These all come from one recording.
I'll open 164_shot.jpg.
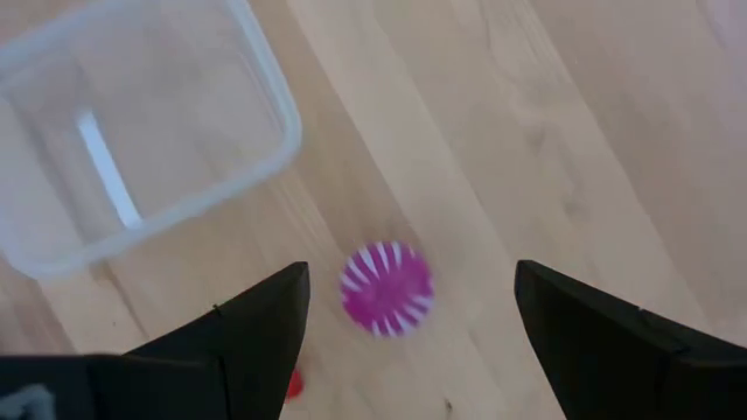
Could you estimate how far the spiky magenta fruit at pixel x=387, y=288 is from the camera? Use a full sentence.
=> The spiky magenta fruit at pixel x=387, y=288 lies at roughly 8.4 inches from the camera.
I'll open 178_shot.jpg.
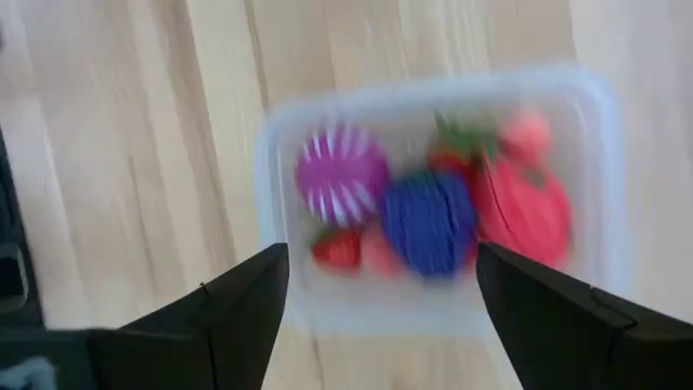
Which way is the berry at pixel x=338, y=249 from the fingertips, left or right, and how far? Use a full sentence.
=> The side offset from the fingertips to the berry at pixel x=338, y=249 works out to 0.6 inches to the left.
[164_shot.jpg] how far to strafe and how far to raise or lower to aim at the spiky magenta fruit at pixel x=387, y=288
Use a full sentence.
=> Depth aside, aligning with the spiky magenta fruit at pixel x=387, y=288 needs a move of 0.1 inches to the left and 2.3 inches down.
